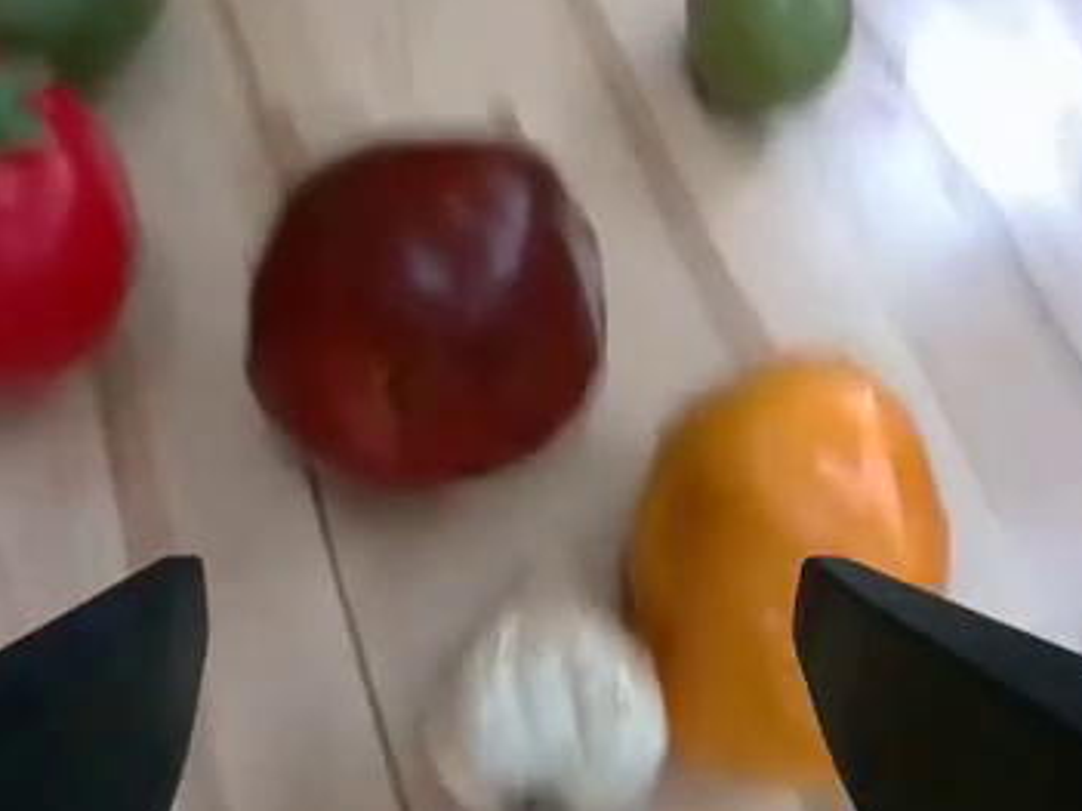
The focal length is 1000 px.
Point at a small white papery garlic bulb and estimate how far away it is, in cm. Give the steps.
Pixel: (544, 738)
Opposite edges: (470, 649), (640, 802)
Apparent span = √((640 − 470)² + (802 − 649)²) = 229 px
Real span ≈ 4.2 cm
Depth = focal length × real span ÷ apparent span = 1000 × 4.2 ÷ 229 = 18.3 cm
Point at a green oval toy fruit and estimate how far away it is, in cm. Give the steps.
Pixel: (769, 1)
Opposite edges: (688, 13), (852, 13)
Apparent span = 852 − 688 = 164 px
Real span ≈ 4.6 cm
Depth = focal length × real span ÷ apparent span = 1000 × 4.6 ÷ 164 = 28.0 cm
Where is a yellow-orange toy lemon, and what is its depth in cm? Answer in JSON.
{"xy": [790, 473], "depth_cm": 19.0}
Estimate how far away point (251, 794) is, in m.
0.207
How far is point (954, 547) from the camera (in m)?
0.259
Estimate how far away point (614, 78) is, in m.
0.309
